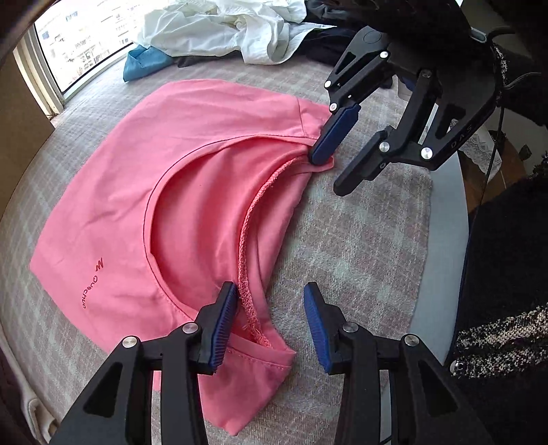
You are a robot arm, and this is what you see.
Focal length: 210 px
### From the camera's point of view, how much farther is pixel column 264, row 366 than pixel column 336, row 367, in millimetres?
42 mm.

### From the camera's point of view, how much farther is pixel column 386, row 325 than pixel column 287, row 412, in millimetres?
27 mm.

### What distance is there between pixel column 336, row 367 and pixel column 386, row 325, in millimetres?
95 mm.

### Give the 3D distance separating pixel column 287, row 412 and pixel column 264, row 366. Use millimetres.
49 mm.

### Give the depth of pixel column 406, row 265 relative to the camera. Use millimetres.
153 mm.

### How far does the camera sit from pixel column 118, row 298, in millimetres?
114 mm.

### Depth to pixel column 229, row 220, please. Use millimetres.
137 mm.

### How far are pixel column 118, row 298 and pixel column 406, row 265 from each other, in millimetres?
227 mm.

